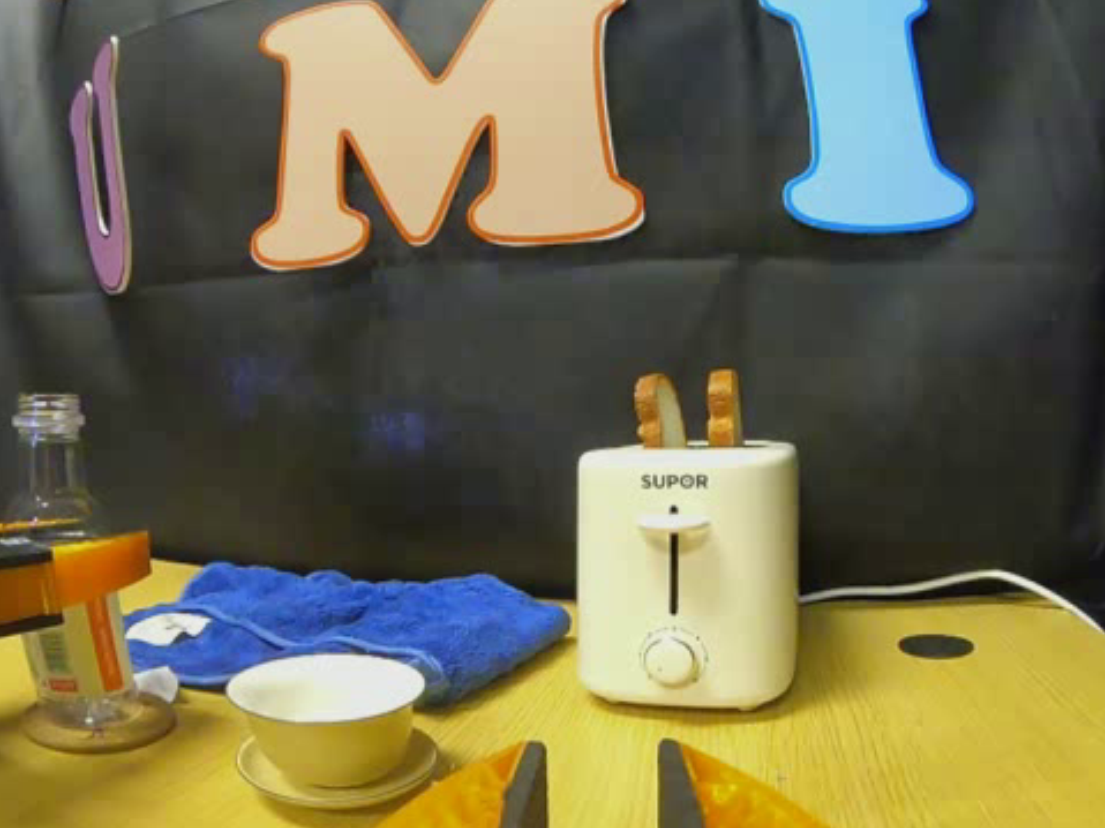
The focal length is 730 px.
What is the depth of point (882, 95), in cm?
56.4
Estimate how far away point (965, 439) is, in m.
0.582
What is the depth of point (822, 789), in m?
0.302
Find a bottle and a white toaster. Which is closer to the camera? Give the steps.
Bottle: pixel (81, 670), depth ~ 30.3 cm
White toaster: pixel (686, 508), depth ~ 39.9 cm
Comparison: 30.3 < 39.9
Closer to the camera: bottle
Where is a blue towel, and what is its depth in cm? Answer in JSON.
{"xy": [460, 628], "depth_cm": 45.9}
